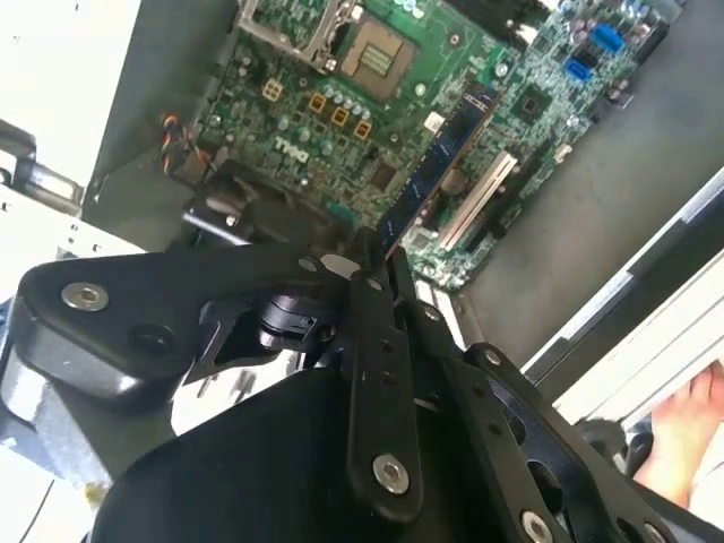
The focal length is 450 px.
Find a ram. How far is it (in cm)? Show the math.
Location: (447, 152)
Edge pixels: (382, 248), (487, 87)
Size in the image = √((487 − 382)² + (248 − 87)²) = 192 px
Real size ≈ 6.0 cm
Distance from the camera = focal length × real size ÷ size in the image = 450 × 6.0 ÷ 192 = 14.1 cm
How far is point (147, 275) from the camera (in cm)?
8.2
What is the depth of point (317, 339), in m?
0.11
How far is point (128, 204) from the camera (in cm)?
22.7
